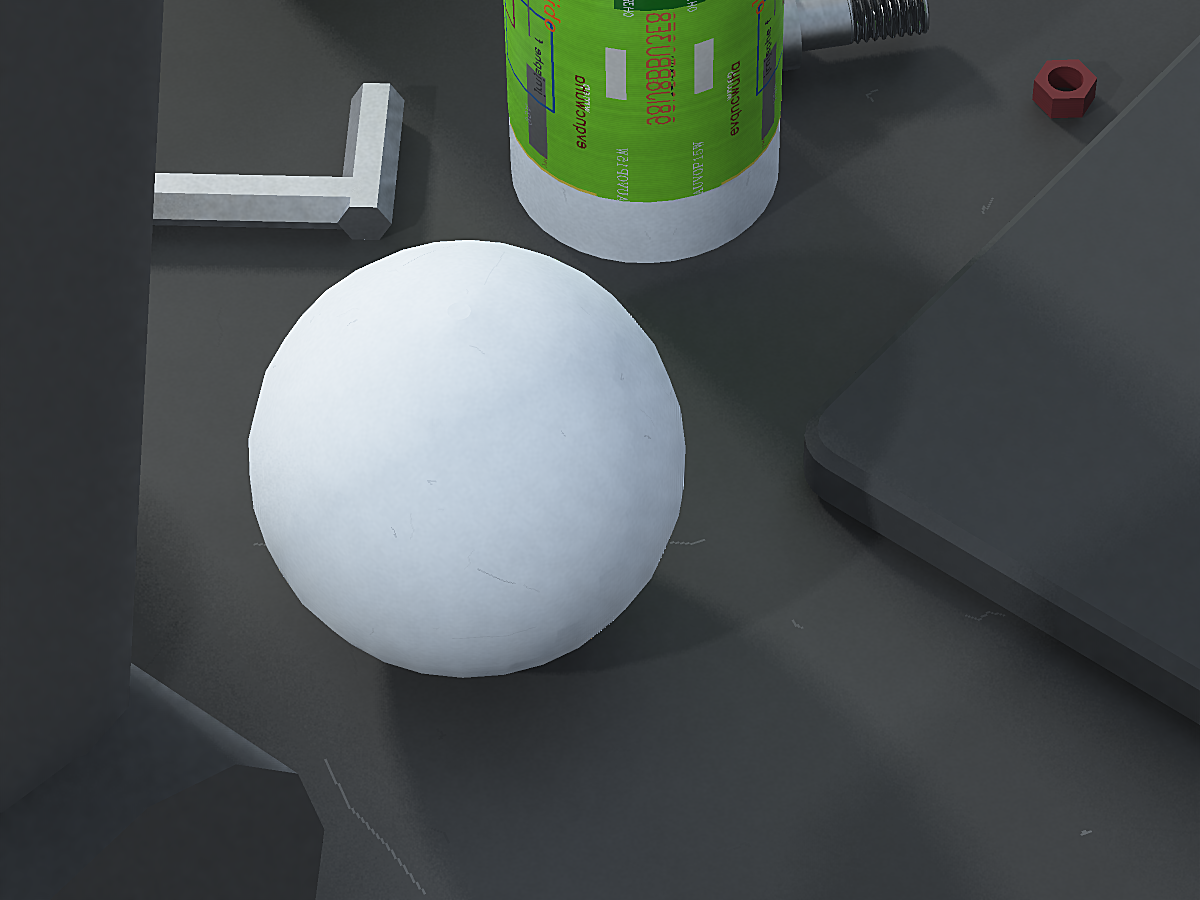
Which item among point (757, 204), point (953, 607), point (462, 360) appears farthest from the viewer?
point (757, 204)

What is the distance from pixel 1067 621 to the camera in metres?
0.632

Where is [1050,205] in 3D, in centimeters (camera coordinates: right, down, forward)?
(7.6, -4.1, 68.4)

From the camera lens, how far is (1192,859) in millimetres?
612

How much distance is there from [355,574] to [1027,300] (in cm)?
13.6

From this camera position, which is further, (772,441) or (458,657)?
(772,441)

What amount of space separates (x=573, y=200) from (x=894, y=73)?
72 millimetres

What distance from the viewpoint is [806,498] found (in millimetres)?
659

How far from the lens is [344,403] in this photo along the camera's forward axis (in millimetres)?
594

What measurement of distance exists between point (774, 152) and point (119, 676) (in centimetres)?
31.7

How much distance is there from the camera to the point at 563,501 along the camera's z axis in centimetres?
59.2

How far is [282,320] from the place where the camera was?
0.685m

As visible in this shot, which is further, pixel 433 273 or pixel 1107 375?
pixel 1107 375

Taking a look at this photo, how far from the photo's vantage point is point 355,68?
725mm

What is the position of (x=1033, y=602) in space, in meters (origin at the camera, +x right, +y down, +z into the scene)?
(0.068, 0.024, 0.635)

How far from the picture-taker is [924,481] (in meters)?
0.645

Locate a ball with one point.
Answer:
[467,458]

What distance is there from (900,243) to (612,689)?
0.107 meters
